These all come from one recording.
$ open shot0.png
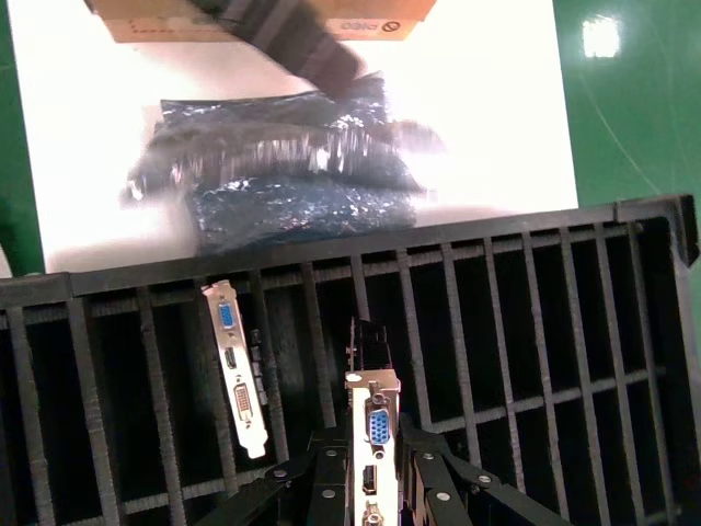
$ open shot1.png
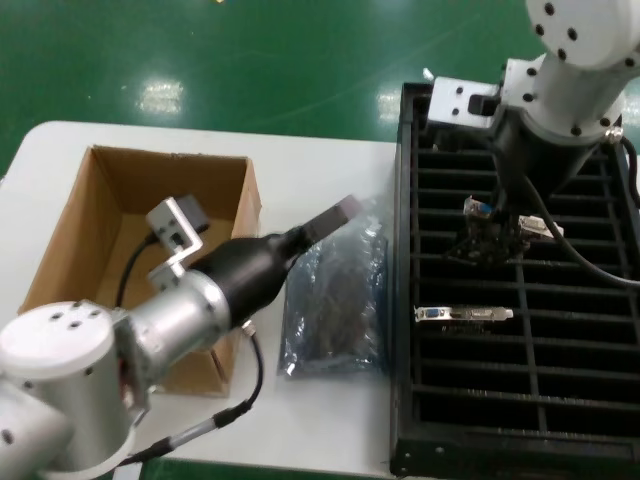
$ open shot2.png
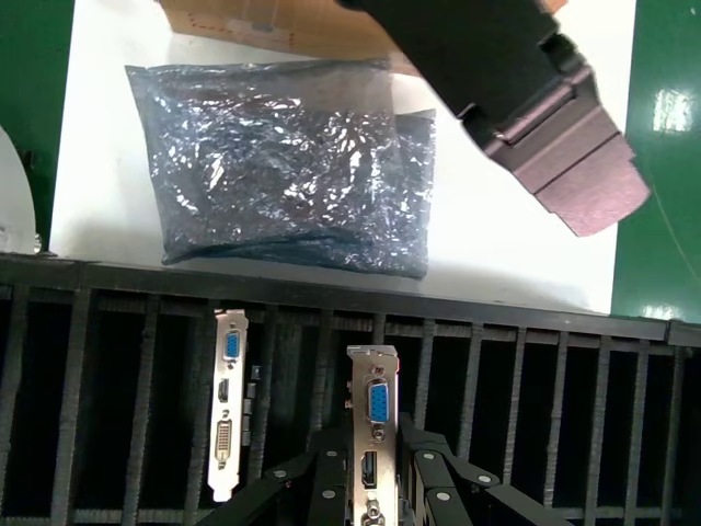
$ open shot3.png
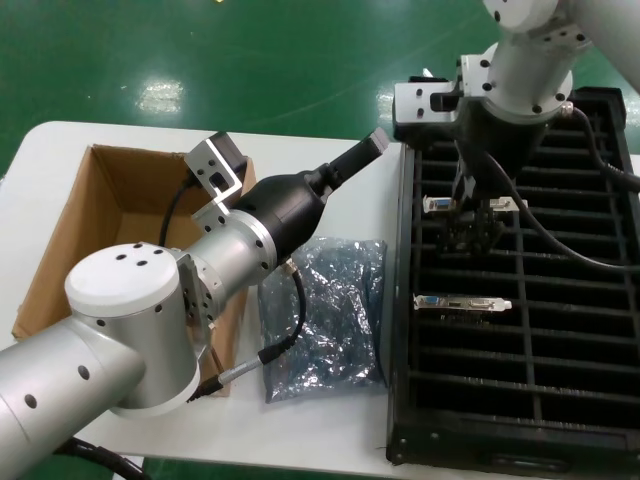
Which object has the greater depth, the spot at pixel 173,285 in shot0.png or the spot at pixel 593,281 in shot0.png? The spot at pixel 593,281 in shot0.png
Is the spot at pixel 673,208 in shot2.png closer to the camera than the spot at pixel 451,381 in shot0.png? No
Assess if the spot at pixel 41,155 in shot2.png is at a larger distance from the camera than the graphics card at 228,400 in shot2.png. Yes
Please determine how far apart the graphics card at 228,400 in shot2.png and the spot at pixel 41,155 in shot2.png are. Approx. 894 mm
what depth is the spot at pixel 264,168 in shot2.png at Approx. 369 mm
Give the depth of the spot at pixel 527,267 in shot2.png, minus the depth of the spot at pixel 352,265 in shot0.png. 146 mm
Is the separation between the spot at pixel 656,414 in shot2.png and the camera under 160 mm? No
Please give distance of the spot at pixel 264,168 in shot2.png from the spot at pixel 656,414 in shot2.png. Approx. 400 mm
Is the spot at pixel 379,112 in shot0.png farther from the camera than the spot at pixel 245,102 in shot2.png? Yes
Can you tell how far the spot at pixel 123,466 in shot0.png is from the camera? Approx. 314 mm
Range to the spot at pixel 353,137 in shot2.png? Approx. 383 mm
